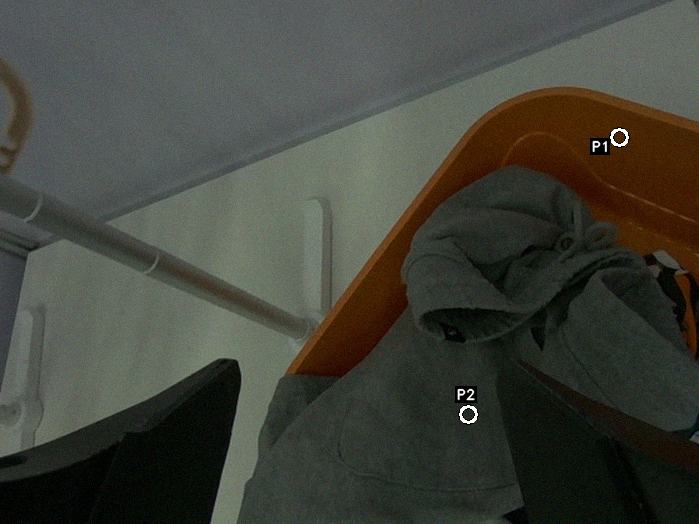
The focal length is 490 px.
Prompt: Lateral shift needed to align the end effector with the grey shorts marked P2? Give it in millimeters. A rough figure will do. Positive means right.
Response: 66

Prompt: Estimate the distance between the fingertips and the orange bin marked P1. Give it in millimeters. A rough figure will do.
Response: 348

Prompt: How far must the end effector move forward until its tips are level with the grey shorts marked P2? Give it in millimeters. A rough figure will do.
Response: 75

